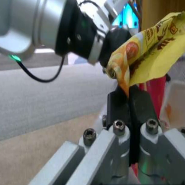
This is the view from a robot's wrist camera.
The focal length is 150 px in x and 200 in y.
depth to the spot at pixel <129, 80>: 11.9 centimeters
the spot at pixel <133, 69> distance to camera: 13.0 centimeters
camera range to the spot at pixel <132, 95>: 11.9 centimeters
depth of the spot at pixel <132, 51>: 12.4 centimeters
